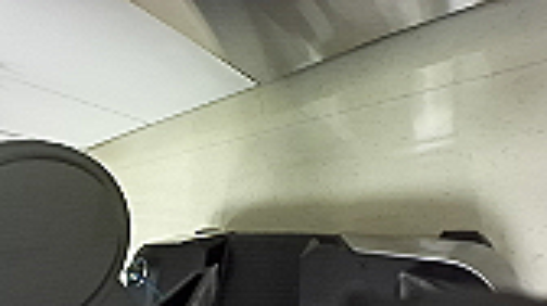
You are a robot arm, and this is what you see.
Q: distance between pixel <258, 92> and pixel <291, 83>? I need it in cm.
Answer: I get 11.7 cm.
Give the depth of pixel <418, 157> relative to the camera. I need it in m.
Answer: Pixel <418, 157> sits about 0.617 m away.
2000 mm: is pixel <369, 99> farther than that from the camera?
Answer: no
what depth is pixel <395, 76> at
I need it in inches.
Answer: Its depth is about 26.3 in.
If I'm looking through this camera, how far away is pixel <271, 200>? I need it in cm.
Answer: About 78.7 cm from the camera.
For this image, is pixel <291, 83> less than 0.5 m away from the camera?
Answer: no
